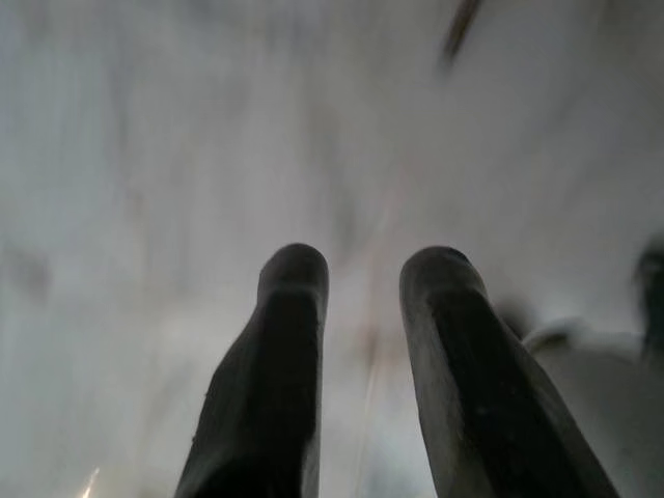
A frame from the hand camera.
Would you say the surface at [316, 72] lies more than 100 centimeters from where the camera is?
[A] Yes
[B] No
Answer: [B]
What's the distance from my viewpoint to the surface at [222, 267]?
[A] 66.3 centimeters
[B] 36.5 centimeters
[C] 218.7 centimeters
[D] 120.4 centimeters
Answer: [A]
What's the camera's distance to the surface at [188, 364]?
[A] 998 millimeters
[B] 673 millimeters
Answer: [B]
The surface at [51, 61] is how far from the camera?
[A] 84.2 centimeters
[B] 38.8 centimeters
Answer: [A]
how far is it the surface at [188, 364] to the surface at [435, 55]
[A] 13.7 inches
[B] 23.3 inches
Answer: [B]
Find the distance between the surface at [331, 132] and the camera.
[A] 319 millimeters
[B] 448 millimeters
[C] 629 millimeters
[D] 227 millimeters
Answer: [C]
